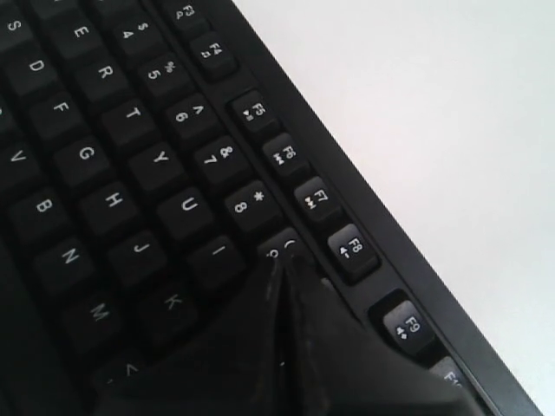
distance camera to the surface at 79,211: 137 millimetres
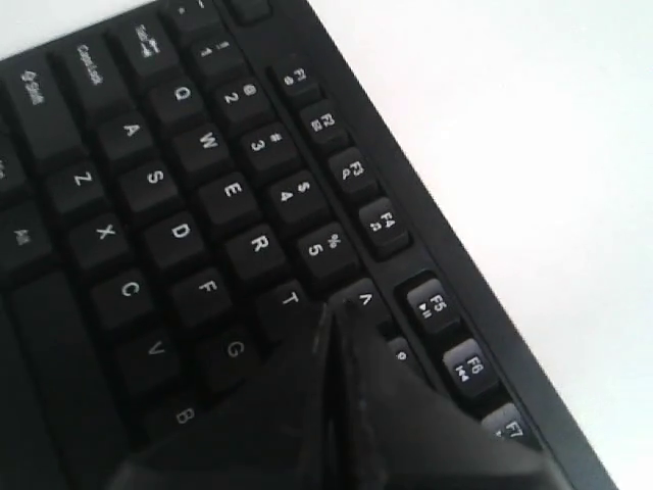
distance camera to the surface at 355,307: 113 millimetres
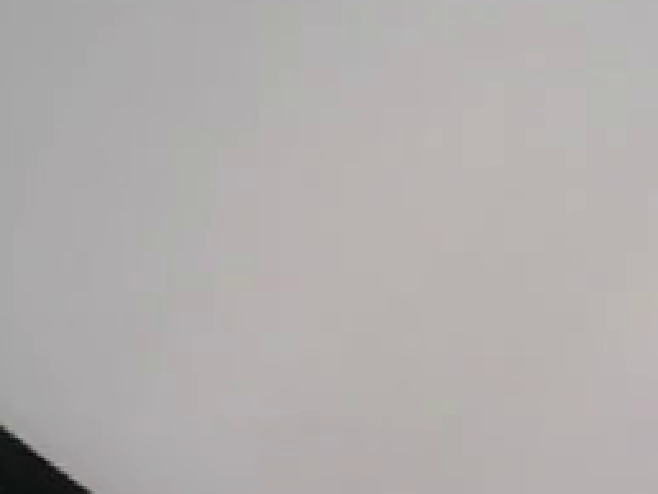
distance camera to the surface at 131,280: 455 millimetres
